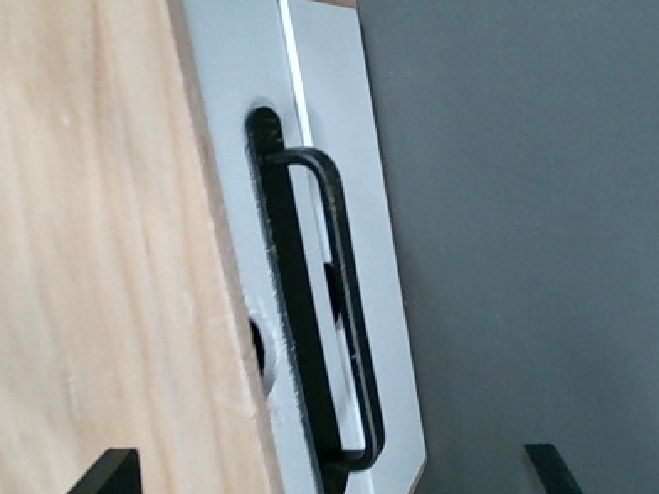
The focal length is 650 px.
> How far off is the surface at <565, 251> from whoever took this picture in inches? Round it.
16 inches
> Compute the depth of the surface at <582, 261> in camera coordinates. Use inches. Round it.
16 inches
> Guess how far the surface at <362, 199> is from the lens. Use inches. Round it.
16 inches
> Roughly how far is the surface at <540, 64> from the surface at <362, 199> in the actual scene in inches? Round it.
5 inches
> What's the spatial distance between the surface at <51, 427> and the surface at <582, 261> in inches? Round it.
13 inches
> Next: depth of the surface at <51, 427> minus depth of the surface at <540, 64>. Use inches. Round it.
-2 inches
